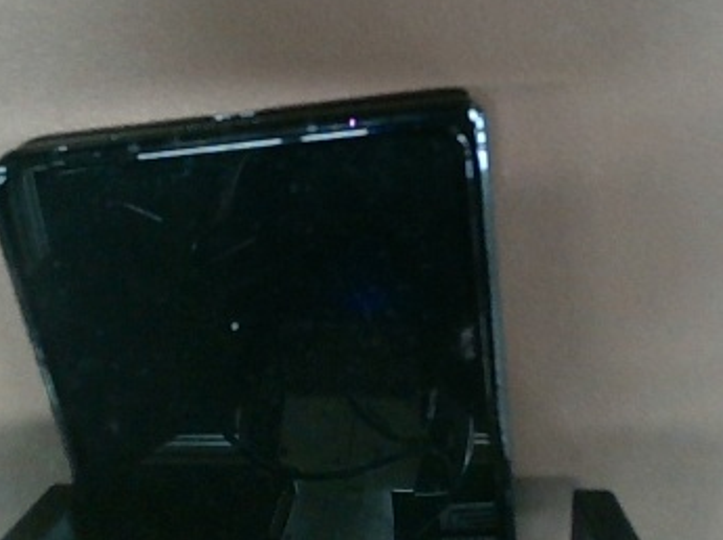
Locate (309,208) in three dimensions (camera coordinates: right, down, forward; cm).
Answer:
(-0.8, -0.9, 11.8)

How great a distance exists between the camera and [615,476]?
0.482ft

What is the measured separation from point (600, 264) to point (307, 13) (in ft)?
0.198

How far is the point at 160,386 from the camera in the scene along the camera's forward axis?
13.0cm

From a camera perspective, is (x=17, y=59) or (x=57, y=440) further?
(x=57, y=440)

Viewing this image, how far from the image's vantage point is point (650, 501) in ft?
0.490

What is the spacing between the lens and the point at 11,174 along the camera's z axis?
0.117 metres

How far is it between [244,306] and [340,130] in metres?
0.031

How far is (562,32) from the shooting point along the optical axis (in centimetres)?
11.3

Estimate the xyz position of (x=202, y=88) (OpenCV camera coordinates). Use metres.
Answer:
(-0.023, -0.027, 0.118)

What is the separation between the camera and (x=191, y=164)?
4.55 inches

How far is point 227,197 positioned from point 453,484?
6.0 centimetres

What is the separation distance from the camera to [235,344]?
0.127m

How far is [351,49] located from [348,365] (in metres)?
0.048

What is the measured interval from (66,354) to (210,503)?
0.034 meters

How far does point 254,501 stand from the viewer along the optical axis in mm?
138

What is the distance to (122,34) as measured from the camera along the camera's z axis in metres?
0.115

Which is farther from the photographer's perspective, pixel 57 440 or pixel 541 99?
pixel 57 440

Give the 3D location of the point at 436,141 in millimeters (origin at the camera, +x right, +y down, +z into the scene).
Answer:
(11, -18, 112)

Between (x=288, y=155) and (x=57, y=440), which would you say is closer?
(x=288, y=155)

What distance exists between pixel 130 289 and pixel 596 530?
8.3 centimetres
